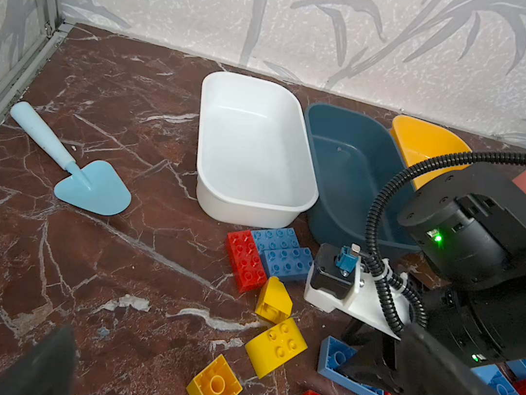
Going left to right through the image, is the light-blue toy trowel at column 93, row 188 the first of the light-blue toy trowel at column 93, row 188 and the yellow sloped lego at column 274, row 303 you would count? yes
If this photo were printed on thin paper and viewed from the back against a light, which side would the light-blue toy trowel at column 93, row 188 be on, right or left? right
